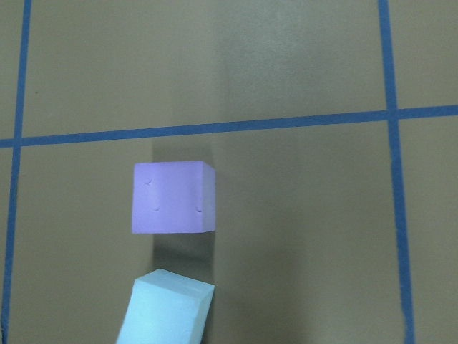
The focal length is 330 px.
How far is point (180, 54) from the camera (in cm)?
35.8
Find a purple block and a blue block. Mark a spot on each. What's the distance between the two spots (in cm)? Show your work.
Purple block: pixel (173, 197), depth ≈ 27.7 cm
Blue block: pixel (166, 308), depth ≈ 26.5 cm
Offset across the image ≈ 8.8 cm
Depth offset = 27.7 − 26.5 = 1.2 cm
Straight-line distance = √(offset across the image² + depth offset²) = √(8.8² + 1.2²) = 8.9 cm
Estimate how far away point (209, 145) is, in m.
0.341
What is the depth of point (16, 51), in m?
0.390
